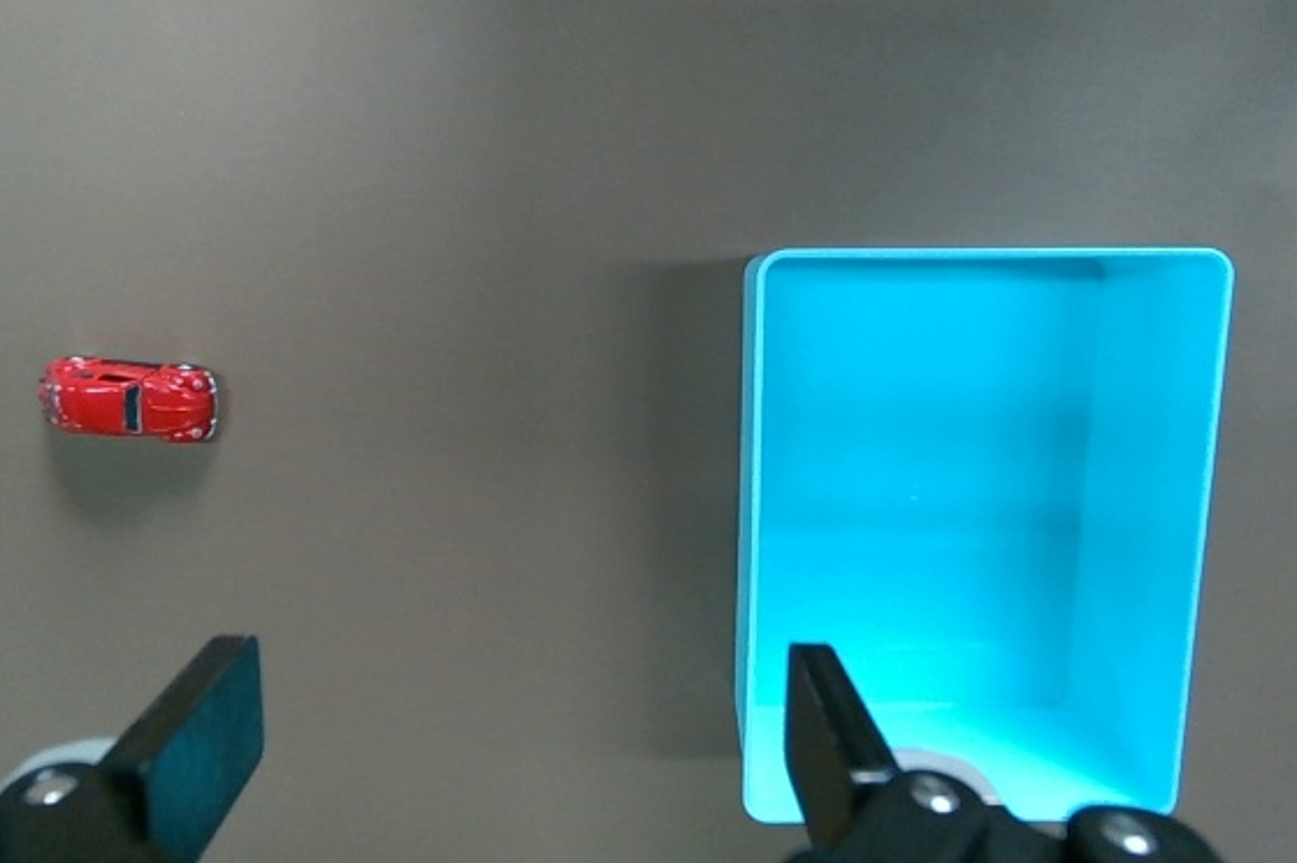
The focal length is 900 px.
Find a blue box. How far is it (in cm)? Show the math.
Position in the image: (980, 425)
Edge pixels: (976, 767), (989, 252)
Size in pixels = sqrt((989 - 976)^2 + (767 - 252)^2) = 515 px
Actual size: about 32.0 cm
Depth = focal length * actual size / size in pixels = 900 * 32.0 / 515 = 55.9 cm
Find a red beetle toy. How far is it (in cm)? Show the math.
Position in the image: (87, 395)
Edge pixels: (39, 392), (217, 406)
Size in pixels = sqrt((217 - 39)^2 + (406 - 392)^2) = 179 px
Actual size: about 11.0 cm
Depth = focal length * actual size / size in pixels = 900 * 11.0 / 179 = 55.3 cm
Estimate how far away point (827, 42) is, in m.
0.532
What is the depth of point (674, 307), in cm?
55.4
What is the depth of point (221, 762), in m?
0.133
